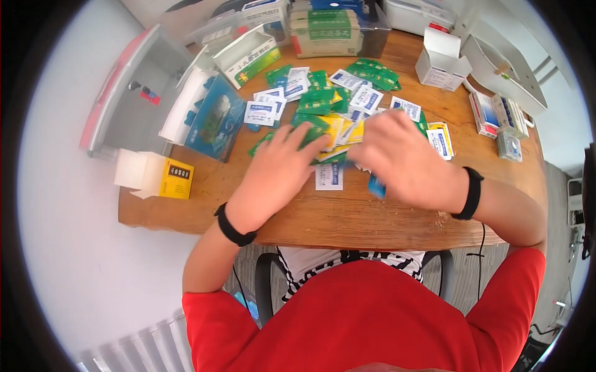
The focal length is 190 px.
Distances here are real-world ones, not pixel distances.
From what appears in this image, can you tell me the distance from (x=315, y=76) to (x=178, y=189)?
1.245ft

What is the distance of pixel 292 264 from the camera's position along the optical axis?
1.775 feet

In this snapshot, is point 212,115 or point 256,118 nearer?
point 212,115

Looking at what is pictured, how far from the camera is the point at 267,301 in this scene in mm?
469

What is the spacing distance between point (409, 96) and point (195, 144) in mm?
448

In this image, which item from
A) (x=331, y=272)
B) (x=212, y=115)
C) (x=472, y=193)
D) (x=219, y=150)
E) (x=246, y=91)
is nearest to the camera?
(x=472, y=193)

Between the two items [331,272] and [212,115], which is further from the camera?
[331,272]

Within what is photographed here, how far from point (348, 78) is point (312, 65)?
99 millimetres

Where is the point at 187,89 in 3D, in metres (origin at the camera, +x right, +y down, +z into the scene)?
(-0.203, -0.172, 0.240)

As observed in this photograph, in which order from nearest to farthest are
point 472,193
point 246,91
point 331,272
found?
1. point 472,193
2. point 246,91
3. point 331,272

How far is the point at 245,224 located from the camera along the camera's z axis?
253mm

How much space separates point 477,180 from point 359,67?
341 millimetres

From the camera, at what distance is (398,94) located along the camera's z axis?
35.0 centimetres

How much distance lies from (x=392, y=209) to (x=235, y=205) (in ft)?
0.89

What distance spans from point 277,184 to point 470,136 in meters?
0.46

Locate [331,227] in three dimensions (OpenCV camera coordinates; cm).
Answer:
(4.4, 6.5, 34.0)

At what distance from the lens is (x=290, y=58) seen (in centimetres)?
39.6

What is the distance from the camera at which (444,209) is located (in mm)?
196

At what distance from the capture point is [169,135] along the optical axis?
0.799ft

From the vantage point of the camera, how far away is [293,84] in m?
0.36

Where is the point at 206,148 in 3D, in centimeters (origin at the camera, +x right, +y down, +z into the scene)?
(-18.3, -7.8, 30.6)

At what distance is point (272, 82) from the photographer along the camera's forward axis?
0.38 meters

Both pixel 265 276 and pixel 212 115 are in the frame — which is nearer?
pixel 212 115
